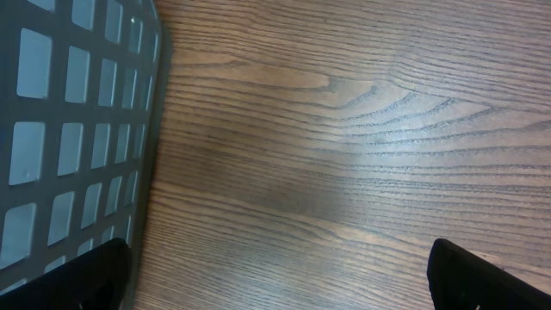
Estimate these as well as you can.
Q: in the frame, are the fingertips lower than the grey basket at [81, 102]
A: Yes.
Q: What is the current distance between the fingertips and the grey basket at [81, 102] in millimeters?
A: 126 mm.
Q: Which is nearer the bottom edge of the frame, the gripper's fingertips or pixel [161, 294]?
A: Pixel [161, 294].
